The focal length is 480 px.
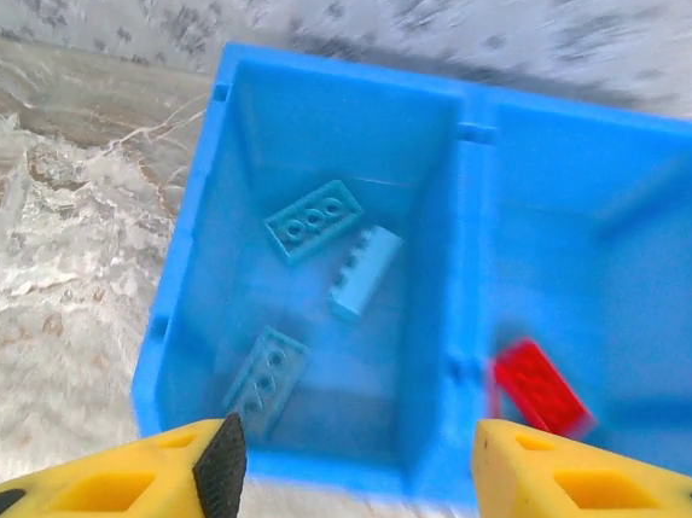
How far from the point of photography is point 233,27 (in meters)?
0.366

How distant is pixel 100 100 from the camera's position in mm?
387

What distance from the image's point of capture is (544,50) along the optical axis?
0.339 meters

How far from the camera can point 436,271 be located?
0.270 metres

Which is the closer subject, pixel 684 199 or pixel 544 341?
pixel 684 199

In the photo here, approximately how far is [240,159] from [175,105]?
123 mm

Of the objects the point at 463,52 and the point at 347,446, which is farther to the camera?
the point at 463,52

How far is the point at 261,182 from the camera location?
36.6cm

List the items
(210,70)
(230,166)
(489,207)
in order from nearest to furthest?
1. (489,207)
2. (230,166)
3. (210,70)

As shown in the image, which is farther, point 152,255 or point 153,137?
point 153,137

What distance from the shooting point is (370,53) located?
1.213 feet

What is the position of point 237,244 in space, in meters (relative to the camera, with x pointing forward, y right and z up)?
(0.337, -0.077, 0.010)

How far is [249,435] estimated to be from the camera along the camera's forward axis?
293 millimetres

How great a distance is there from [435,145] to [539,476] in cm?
27.2

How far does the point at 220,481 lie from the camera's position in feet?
0.261

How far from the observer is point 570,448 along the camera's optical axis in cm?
7.4

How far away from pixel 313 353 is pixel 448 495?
12.7 centimetres

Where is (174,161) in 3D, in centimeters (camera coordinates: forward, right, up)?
(37.4, -13.5, 7.7)

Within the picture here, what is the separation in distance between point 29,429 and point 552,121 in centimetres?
38.2

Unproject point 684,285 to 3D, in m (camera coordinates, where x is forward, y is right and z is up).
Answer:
(0.282, 0.204, -0.016)

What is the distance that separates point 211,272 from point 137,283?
3.66 inches

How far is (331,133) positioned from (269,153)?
2.29 inches

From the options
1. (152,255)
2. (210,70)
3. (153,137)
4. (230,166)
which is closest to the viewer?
(230,166)
